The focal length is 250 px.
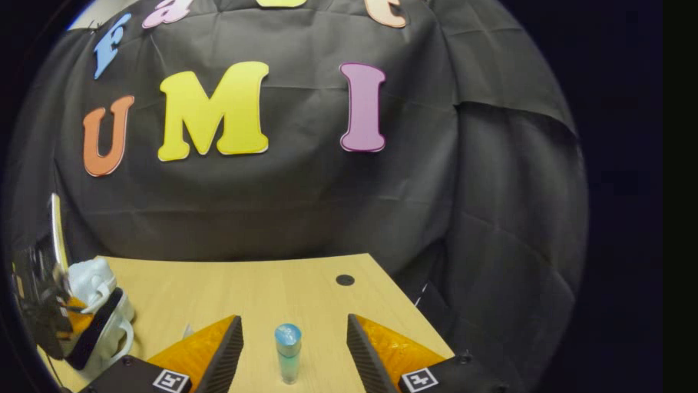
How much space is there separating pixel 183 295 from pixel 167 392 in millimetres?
574

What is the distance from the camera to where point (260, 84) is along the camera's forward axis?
0.618 metres

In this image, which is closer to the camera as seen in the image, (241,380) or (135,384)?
(135,384)

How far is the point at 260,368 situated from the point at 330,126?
2.201ft

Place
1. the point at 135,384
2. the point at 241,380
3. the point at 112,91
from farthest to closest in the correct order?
the point at 112,91 → the point at 241,380 → the point at 135,384

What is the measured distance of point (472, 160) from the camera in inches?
31.95

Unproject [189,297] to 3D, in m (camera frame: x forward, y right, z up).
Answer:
(0.464, -0.370, -0.263)

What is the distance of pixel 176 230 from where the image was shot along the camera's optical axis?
634 millimetres

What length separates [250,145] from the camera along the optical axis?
642 mm

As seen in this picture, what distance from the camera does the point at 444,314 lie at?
0.866 meters

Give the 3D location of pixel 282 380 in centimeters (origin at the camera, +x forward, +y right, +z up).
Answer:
(28.8, -8.7, -32.5)

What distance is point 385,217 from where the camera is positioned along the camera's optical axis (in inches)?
32.24

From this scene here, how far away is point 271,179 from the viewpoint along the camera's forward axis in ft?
2.201

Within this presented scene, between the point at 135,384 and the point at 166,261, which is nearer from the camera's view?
the point at 135,384

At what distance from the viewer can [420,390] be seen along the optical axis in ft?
0.190

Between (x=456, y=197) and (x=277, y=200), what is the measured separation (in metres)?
0.624

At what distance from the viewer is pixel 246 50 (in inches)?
23.27

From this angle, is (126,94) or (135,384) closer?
(135,384)

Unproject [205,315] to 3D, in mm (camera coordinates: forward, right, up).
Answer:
(415, -296, -283)

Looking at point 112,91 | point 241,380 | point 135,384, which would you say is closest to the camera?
point 135,384

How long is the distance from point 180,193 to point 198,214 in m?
0.094

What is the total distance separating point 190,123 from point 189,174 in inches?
6.76

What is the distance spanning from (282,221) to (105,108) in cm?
74.7
